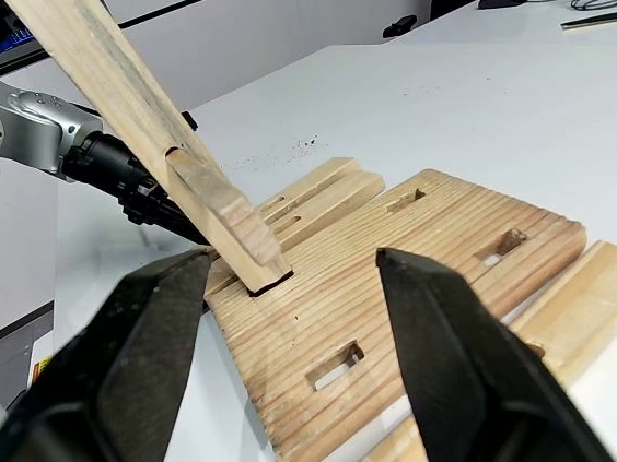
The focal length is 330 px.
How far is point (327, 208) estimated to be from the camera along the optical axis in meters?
0.321

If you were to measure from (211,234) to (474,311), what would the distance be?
18.4cm

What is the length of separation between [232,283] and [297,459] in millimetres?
137

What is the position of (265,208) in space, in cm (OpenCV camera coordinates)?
(-4.7, -2.5, 36.2)

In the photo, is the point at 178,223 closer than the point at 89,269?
Yes

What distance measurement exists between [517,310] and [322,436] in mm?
126

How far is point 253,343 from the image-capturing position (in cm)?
20.7

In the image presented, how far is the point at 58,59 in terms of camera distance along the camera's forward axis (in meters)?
0.172

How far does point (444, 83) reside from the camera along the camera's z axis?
513 millimetres

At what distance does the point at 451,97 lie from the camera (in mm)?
469

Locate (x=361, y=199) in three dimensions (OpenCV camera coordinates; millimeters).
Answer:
(52, -31, 328)

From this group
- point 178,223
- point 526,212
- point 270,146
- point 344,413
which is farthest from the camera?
point 270,146

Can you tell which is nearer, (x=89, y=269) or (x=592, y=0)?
(x=89, y=269)

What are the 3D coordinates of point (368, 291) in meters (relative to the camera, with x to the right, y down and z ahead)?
(0.038, 0.038, 0.209)

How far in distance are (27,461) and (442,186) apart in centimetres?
27.4

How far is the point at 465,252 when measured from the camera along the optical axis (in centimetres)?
20.7

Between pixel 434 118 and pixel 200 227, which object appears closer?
pixel 200 227

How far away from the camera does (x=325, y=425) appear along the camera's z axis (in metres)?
0.158

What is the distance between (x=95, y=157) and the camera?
0.281 meters

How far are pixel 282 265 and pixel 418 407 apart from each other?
177 millimetres

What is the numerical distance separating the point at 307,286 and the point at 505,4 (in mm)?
891

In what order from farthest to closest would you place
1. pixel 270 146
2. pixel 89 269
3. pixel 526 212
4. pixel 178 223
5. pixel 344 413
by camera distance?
pixel 270 146
pixel 89 269
pixel 178 223
pixel 526 212
pixel 344 413

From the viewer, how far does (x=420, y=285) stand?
0.238 ft
